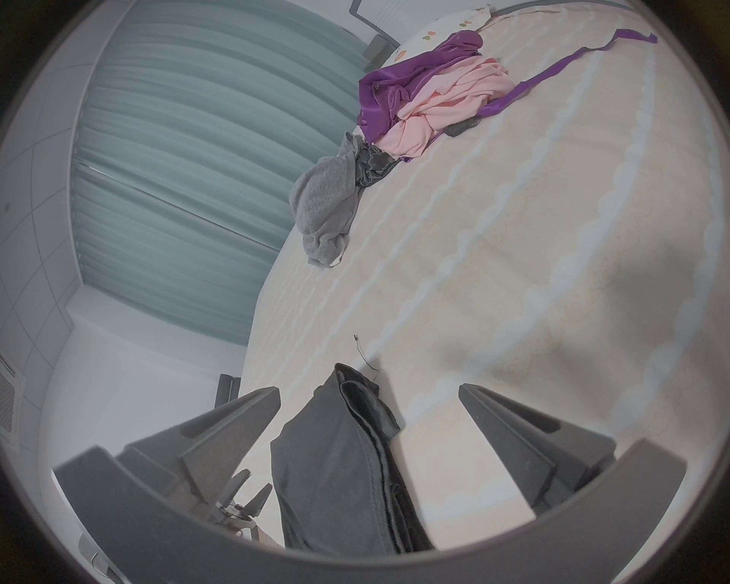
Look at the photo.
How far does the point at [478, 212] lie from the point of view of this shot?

5.9in.

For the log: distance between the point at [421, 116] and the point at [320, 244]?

10.2in.

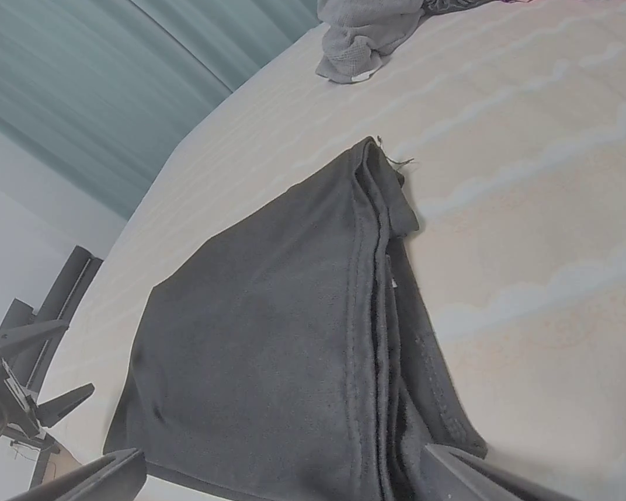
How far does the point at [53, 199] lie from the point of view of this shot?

77.3in.

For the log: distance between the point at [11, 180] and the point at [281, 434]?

114.2in.

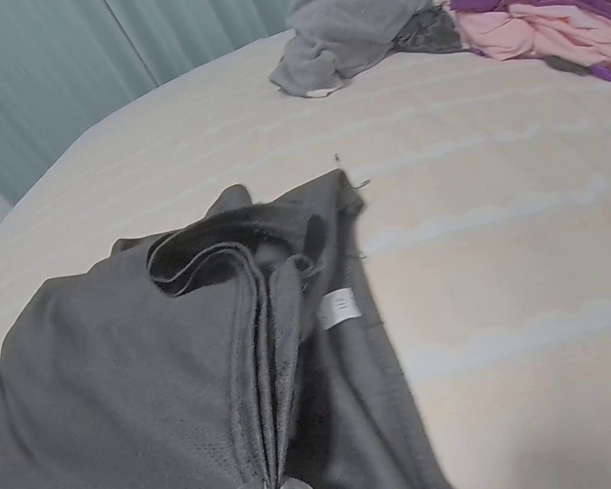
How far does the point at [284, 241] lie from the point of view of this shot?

6.5in.

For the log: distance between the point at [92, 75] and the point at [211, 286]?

74.9in.

